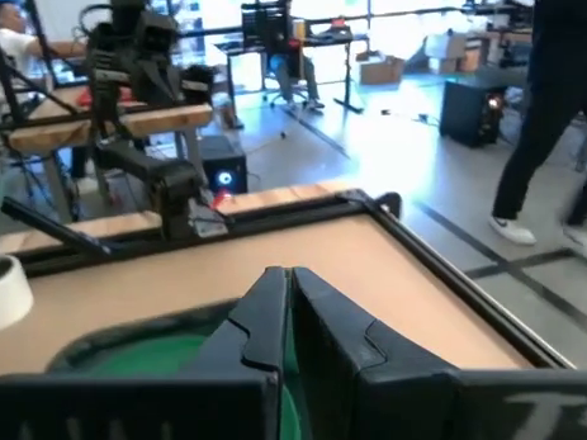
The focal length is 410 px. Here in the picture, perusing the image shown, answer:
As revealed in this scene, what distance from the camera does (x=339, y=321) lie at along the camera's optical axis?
2.95 inches

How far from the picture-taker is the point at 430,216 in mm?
2590

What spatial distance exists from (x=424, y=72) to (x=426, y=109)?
143.4 centimetres

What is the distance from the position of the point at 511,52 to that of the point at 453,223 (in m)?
2.073

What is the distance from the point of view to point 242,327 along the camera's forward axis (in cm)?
7.1

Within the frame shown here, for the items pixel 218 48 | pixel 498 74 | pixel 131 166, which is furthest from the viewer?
pixel 218 48

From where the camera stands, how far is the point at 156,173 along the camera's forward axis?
64.7cm

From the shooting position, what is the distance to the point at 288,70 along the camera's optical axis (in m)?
4.557

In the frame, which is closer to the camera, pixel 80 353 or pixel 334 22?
pixel 80 353

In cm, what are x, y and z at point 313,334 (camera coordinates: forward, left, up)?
(8.0, -0.4, -2.2)

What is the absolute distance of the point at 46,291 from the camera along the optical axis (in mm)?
625

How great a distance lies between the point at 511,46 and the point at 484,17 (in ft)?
2.415

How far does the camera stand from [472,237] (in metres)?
2.378

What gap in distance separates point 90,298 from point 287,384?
352 mm

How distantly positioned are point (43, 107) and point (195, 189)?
1.609m

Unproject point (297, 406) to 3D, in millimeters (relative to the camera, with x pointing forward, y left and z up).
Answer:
(422, -3, -191)

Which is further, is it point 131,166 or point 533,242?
point 533,242

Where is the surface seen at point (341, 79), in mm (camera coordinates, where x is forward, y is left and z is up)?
(5076, -572, 1709)

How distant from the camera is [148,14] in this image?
1.726ft

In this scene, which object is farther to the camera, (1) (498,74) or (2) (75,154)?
(1) (498,74)

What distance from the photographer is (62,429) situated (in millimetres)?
34

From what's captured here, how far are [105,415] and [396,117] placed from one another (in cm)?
463.4

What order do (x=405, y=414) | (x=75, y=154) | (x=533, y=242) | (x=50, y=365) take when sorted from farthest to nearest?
1. (x=533, y=242)
2. (x=75, y=154)
3. (x=50, y=365)
4. (x=405, y=414)
